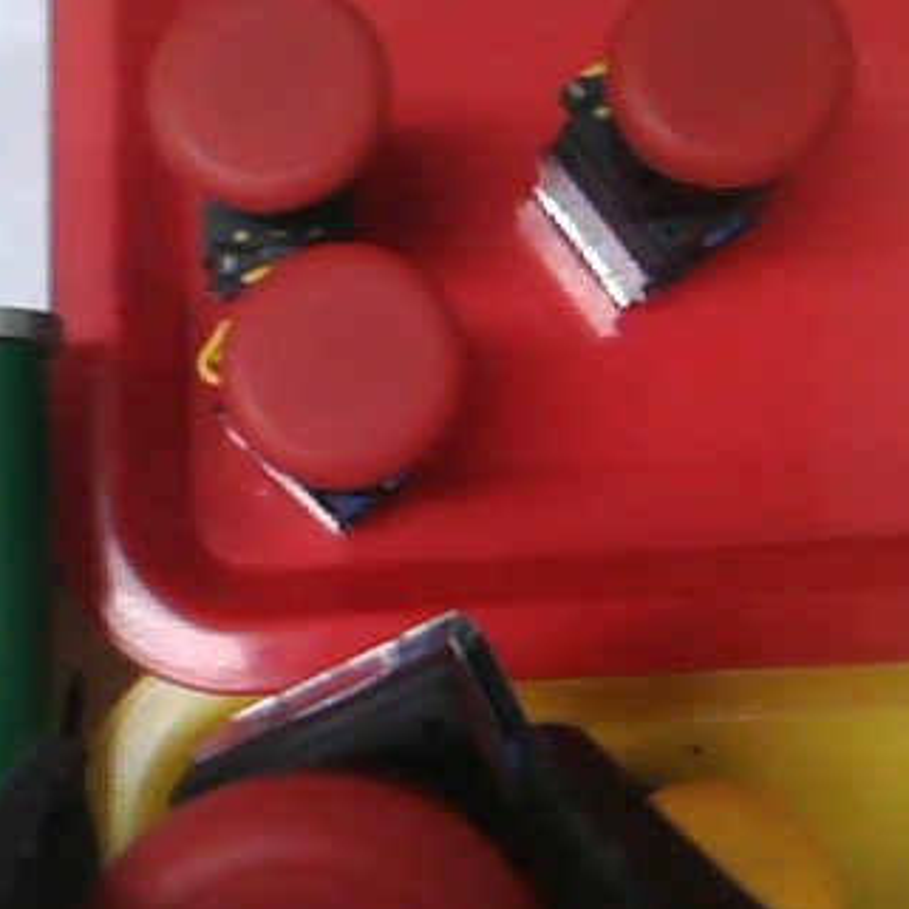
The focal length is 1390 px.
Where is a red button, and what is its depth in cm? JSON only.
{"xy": [267, 97], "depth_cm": 21.8}
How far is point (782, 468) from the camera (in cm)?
28.1
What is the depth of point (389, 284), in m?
0.212
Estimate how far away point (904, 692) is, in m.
0.276
